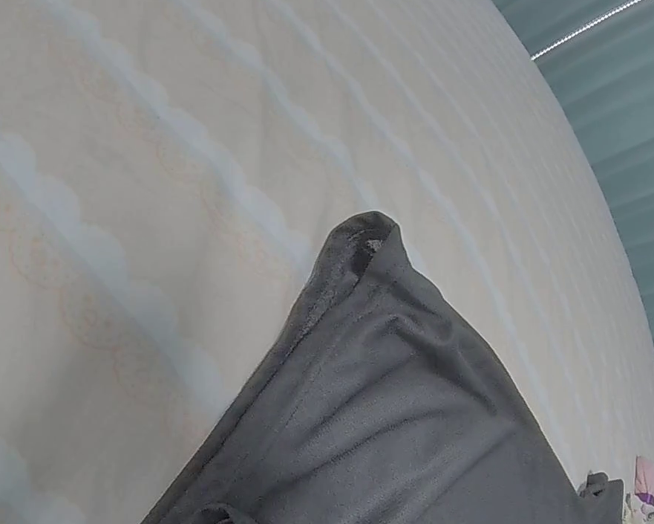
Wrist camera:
Question: Based on this photo, what's the distance between the spot at pixel (194, 109) and the spot at pixel (643, 363) (cm)?
Answer: 109.4

Question: Which one is closer up, the spot at pixel (643, 363) or the spot at pixel (194, 109)?
Answer: spot at pixel (194, 109)

Question: Compute the depth of the spot at pixel (130, 153) in camera coordinates. In cm, please.
Answer: 16.0

Question: Could you work out the distance between the spot at pixel (183, 209) and the spot at pixel (254, 281) (cm)?
Answer: 4.4

Question: Camera distance of the spot at pixel (183, 209) (cm)?
Answer: 16.5

Question: Please tell me the depth of the spot at pixel (254, 281) as seen from the camera. In cm, please.
Answer: 17.3

Question: Tell me the distance from the viewpoint to the spot at pixel (0, 473). In cm, please.
Answer: 8.4

